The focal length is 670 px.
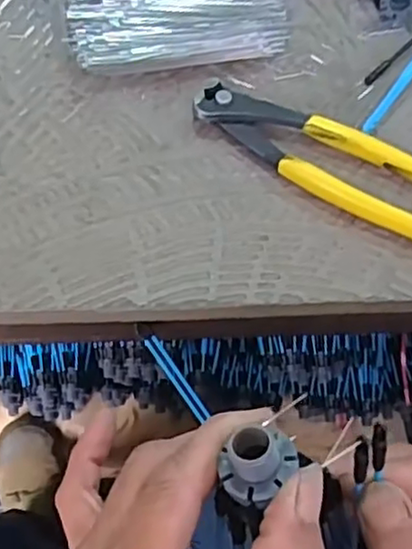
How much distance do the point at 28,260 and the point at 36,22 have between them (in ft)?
0.576

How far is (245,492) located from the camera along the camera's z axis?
19.6 cm

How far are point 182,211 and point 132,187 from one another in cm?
3.1

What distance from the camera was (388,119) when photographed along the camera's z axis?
1.288 feet

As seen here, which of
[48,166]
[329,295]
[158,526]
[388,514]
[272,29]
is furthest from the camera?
[272,29]

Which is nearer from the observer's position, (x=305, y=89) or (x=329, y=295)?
(x=329, y=295)

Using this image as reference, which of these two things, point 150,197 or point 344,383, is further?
point 344,383

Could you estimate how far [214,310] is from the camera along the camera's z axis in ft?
1.104

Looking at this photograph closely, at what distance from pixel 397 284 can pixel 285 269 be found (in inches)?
2.23

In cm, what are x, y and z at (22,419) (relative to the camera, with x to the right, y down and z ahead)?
(-23.6, 18.6, 84.8)

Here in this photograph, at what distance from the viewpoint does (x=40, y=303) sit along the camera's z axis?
33.0cm

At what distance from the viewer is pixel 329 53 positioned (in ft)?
1.368

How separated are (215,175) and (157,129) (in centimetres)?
4.6

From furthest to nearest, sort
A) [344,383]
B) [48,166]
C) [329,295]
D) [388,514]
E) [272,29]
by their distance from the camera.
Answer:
[344,383]
[272,29]
[48,166]
[329,295]
[388,514]

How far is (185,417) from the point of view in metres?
0.795

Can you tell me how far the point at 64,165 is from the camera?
372mm

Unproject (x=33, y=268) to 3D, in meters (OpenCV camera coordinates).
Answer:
(-0.088, -0.003, 0.340)

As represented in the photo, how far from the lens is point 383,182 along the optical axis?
1.214 feet

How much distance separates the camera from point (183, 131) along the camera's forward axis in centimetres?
38.5

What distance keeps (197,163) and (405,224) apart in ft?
0.381

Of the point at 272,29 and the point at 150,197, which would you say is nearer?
the point at 150,197

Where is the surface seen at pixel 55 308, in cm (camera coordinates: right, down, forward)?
(-7.4, 1.7, 32.9)

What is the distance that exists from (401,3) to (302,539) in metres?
0.353
